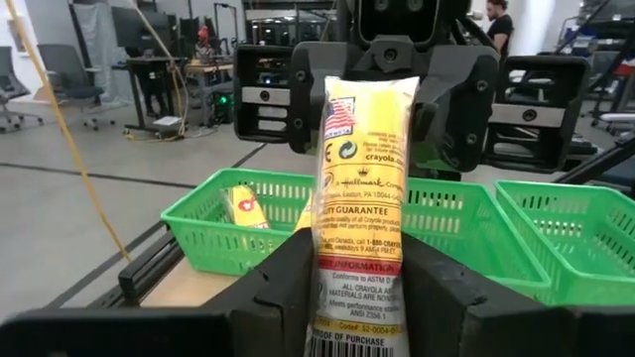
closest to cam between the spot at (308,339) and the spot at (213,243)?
spot at (308,339)
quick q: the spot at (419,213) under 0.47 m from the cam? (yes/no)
Yes.
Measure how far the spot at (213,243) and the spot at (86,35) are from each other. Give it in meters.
5.737
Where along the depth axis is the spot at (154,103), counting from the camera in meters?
4.345
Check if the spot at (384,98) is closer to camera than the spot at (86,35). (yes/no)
Yes.
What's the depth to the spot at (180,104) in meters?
4.273
